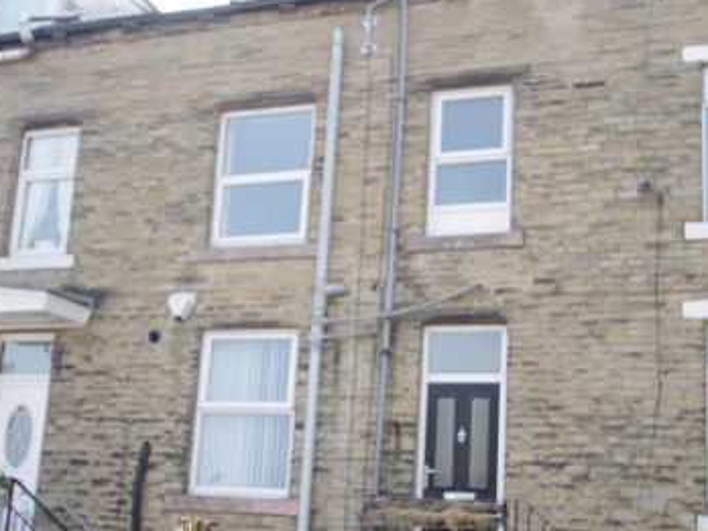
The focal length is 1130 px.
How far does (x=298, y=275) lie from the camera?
13.4 meters

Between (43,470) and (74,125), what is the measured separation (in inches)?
183

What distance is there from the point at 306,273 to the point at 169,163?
253 cm

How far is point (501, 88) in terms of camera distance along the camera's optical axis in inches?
527

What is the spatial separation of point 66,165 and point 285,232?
3.48 meters

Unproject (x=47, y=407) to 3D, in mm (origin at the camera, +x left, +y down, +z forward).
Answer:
(3852, 1792, 14152)

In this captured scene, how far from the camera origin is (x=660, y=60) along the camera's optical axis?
41.3 feet

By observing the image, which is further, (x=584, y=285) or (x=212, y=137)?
(x=212, y=137)

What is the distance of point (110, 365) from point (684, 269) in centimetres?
690

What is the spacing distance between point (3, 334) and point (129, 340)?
212 centimetres

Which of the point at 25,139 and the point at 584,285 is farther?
the point at 25,139

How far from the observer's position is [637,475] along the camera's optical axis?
1138cm

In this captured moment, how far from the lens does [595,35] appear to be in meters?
12.9

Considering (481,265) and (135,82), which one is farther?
(135,82)

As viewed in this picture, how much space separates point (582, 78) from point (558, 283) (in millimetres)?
2415

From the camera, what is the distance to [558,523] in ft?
37.9

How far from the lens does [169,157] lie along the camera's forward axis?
1450 cm

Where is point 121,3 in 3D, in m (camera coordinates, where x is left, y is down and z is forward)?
(4.06, -4.57, 19.86)

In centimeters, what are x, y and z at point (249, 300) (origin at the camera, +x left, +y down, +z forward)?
(126, 42, 1354)

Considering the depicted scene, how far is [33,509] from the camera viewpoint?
13.8 metres

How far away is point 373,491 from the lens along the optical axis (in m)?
12.3
